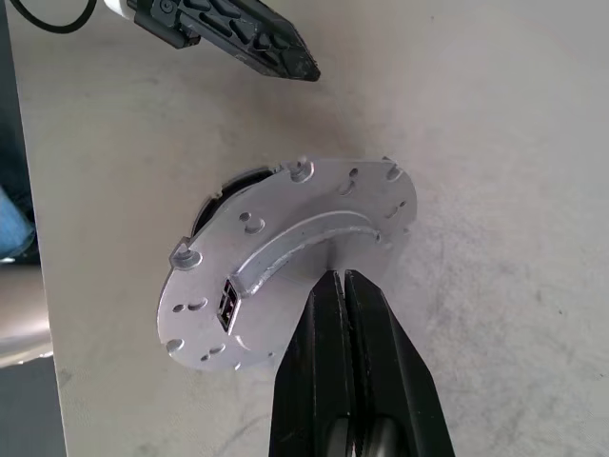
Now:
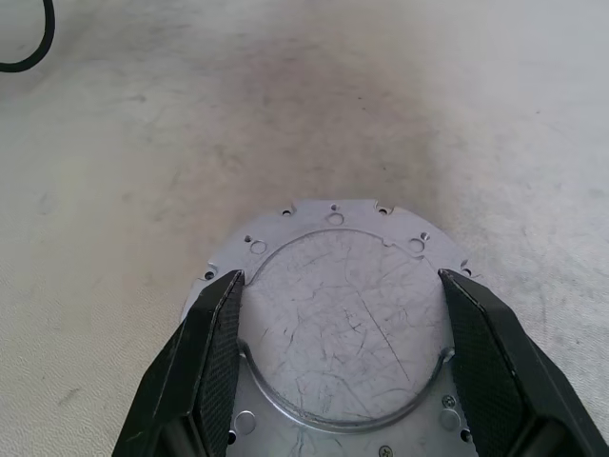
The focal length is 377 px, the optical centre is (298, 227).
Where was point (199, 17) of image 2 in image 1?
hidden
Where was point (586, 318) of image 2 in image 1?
[467, 256]
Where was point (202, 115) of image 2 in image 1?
[206, 98]
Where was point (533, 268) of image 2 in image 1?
[439, 224]
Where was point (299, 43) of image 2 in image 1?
hidden
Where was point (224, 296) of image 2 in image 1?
on the gripper
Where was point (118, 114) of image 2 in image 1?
[135, 93]
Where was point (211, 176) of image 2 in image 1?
[216, 149]
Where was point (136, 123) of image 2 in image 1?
[151, 101]
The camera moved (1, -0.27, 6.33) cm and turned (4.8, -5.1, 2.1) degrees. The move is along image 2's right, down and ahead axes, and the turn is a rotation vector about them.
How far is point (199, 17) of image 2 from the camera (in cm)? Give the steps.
Same point in image 1: hidden, so can't triangulate
Depth by eye ≈ 26.8 cm
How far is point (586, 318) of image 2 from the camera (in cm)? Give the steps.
Same point in image 1: (467, 256)
Lens distortion: small
Corrected for the turn = (467, 256) rotated by (-4.8, 5.1, -2.1) degrees = (513, 283)
Disparity in x = 513 - 586 = -73 px
Pixels from centre = 513 - 298 = 215 px
Depth = (focal length · move right - pixels from centre · move ahead) / disparity = (377 · 1 - 215 · 6.33) / (-73) = (377 - 1360.95) / (-73) = -983.95 / (-73) = 13.5 cm
